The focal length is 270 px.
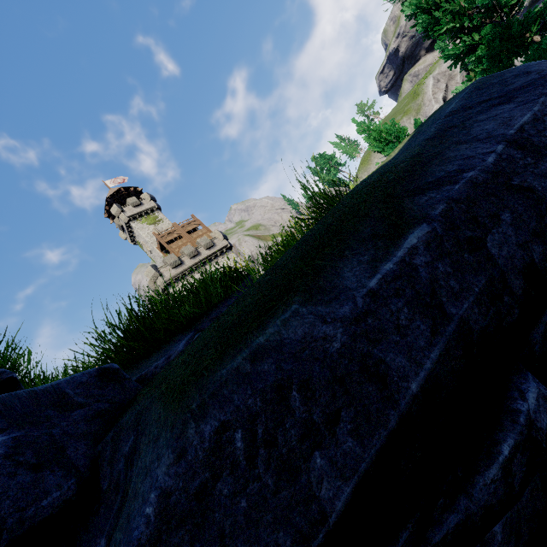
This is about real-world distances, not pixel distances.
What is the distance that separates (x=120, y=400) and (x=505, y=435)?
9.07 ft

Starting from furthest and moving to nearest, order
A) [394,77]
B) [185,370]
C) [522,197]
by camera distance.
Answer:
[394,77] > [185,370] > [522,197]

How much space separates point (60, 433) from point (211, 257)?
35088 millimetres

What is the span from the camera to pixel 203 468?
1.16m

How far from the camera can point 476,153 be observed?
5.83 ft

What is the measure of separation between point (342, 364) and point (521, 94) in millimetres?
2610

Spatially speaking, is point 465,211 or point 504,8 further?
point 504,8

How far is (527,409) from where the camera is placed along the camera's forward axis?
4.63 ft

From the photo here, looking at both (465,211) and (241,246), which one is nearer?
(465,211)

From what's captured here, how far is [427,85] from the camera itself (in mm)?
37750

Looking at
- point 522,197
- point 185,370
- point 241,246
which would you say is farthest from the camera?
point 241,246

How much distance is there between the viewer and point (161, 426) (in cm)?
148

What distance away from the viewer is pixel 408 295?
49.8 inches

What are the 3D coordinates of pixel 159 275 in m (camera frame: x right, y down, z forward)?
(-13.61, 0.25, 32.62)

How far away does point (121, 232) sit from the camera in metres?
46.2

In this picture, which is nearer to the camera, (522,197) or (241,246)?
(522,197)

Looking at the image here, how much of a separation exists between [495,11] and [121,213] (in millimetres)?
45106

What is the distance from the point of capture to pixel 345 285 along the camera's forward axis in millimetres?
1415

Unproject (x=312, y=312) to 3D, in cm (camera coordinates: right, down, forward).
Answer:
(19, 19, 133)

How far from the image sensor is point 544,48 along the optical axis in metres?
6.84

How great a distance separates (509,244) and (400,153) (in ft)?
5.55

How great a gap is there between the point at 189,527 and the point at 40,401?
1.60 m

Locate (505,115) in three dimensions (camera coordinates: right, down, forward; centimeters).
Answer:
(168, -114, 198)
